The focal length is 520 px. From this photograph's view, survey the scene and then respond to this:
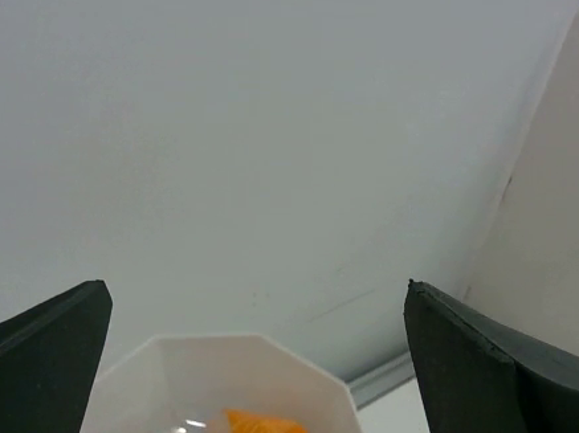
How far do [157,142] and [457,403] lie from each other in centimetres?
35.2

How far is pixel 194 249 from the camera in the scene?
0.495 metres

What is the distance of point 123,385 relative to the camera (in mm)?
399

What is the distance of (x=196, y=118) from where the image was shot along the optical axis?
16.82 inches

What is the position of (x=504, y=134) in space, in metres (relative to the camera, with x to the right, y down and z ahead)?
(0.303, -0.116, 0.742)

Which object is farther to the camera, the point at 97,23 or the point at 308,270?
the point at 308,270

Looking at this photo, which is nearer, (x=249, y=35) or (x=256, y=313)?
(x=249, y=35)

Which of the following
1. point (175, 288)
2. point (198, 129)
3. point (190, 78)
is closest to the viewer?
point (190, 78)

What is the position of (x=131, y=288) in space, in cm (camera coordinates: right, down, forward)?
(-14.5, 6.6, 47.2)

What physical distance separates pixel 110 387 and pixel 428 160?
46.1 cm

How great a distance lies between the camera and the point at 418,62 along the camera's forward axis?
21.96 inches

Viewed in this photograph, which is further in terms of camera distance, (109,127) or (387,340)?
(387,340)

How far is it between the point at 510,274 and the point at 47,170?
0.736 metres

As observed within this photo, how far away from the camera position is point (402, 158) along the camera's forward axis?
625mm

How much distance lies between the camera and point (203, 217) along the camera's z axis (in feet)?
1.585

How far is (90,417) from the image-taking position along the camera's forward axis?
1.219 feet

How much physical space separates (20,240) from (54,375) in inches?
12.26

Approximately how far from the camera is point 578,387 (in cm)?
7.3

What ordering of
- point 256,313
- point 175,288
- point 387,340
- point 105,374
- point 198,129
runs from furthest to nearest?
point 387,340 → point 256,313 → point 175,288 → point 198,129 → point 105,374

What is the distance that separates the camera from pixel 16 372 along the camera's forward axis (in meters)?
0.096

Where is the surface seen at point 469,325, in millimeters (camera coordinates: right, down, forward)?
(37, 22, 107)

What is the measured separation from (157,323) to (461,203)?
47.5 centimetres

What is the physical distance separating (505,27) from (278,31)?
1.082ft
